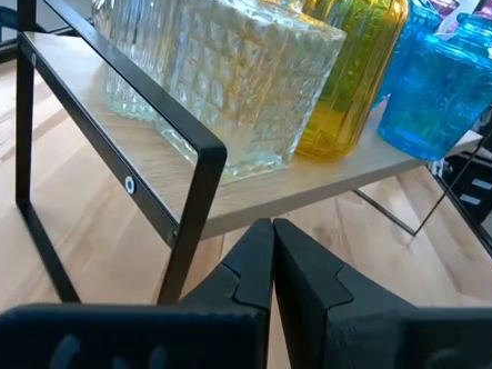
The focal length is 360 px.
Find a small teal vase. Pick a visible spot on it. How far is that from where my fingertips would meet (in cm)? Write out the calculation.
Where the fingertips would meet: at (276, 234), depth ≈ 11.0 cm
Small teal vase: at (457, 76), depth ≈ 24.0 cm
Forward = object depth - fingertip depth = 24.0 - 11.0 = 13.0 cm
Right of the fingertips ≈ 13.4 cm
Down from the fingertips ≈ -8.3 cm
Straight-line distance = √(forward² + right² + down²) = √(13.0² + 13.4² + (-8.3)²) = 20.4 cm
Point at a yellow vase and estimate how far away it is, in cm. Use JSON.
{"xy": [355, 0], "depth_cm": 16.7}
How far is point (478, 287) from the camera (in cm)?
41.2
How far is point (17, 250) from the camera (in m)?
0.266
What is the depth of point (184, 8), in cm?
14.4
